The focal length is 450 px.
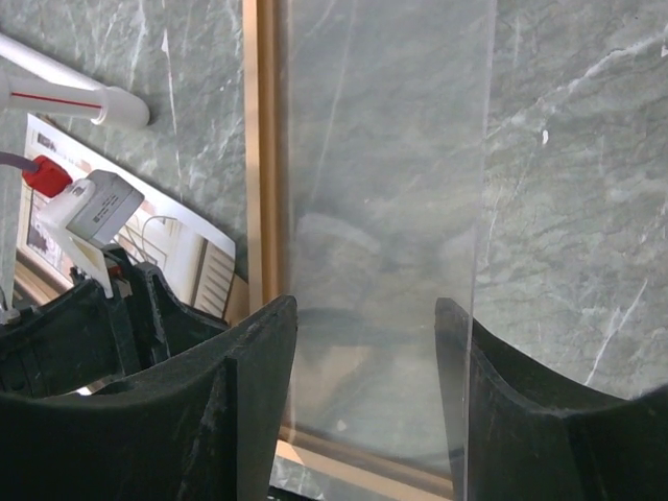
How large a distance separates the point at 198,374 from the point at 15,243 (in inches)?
28.32

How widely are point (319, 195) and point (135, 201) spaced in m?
0.130

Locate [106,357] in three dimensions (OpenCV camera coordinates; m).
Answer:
(-0.143, 0.068, 0.302)

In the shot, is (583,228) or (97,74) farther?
(97,74)

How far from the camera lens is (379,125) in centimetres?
32.2

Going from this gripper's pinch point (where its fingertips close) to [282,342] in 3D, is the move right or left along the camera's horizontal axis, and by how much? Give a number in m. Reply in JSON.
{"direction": "left", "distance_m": 0.024}

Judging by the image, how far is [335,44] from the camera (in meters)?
0.337

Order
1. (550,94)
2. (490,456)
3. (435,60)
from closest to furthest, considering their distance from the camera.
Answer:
(490,456) < (550,94) < (435,60)

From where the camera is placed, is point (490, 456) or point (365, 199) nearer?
point (490, 456)

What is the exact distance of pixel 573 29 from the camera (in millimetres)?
243

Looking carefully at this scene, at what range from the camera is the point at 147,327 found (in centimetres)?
31.2

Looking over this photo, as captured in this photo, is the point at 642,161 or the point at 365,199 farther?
the point at 365,199

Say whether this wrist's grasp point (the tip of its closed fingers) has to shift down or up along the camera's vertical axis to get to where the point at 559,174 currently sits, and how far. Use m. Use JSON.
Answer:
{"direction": "up", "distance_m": 0.063}

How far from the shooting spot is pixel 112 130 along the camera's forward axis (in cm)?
51.3

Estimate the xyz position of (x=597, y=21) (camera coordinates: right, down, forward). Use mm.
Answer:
(147, -128, 236)

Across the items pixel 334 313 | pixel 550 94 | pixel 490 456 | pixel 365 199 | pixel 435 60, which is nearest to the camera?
pixel 490 456

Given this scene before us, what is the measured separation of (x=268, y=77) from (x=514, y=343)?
10.73 inches

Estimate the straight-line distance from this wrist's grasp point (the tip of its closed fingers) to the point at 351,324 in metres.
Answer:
0.205

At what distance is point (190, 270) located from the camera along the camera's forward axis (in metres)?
0.444

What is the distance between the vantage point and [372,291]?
337 millimetres

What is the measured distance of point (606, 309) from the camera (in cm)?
24.6

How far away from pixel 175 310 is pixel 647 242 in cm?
29.5

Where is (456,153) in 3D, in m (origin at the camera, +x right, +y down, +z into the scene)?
(0.081, -0.063, 0.291)

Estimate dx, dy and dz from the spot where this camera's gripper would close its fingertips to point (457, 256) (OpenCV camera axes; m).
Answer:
(0.073, -0.014, 0.147)

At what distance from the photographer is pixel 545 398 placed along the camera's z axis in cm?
6.6

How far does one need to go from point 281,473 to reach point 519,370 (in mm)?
386

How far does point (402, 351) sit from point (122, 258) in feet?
0.681
